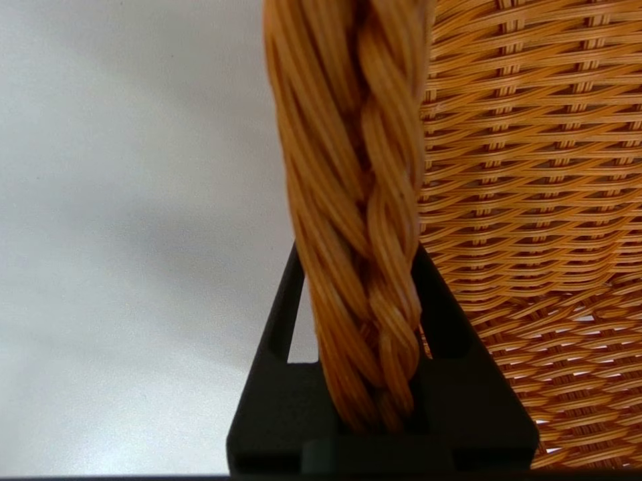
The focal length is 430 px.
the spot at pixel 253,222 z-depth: 15.4 centimeters
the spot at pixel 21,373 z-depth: 17.6 centimeters
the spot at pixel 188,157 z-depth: 13.8 centimeters
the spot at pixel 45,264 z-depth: 15.1 centimeters
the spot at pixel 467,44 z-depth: 12.1 centimeters
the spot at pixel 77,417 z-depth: 19.5 centimeters
